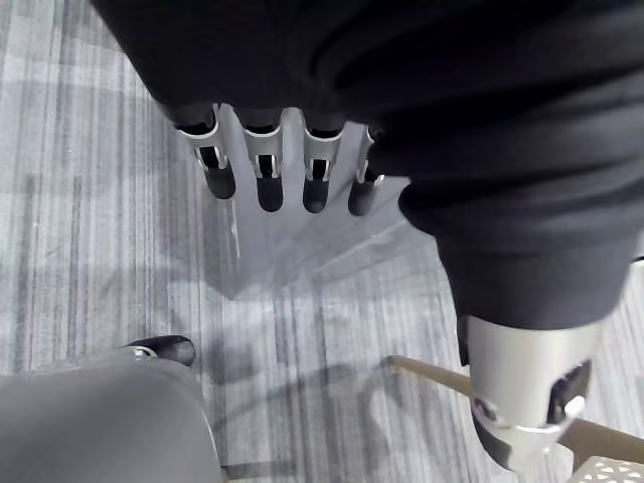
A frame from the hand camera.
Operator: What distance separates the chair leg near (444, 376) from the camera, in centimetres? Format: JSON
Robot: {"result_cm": 51.5}
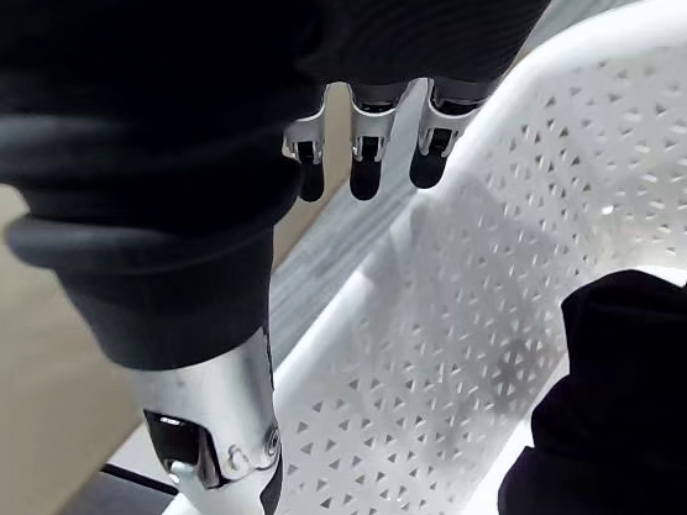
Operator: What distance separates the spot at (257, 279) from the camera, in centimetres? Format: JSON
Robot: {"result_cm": 6.1}
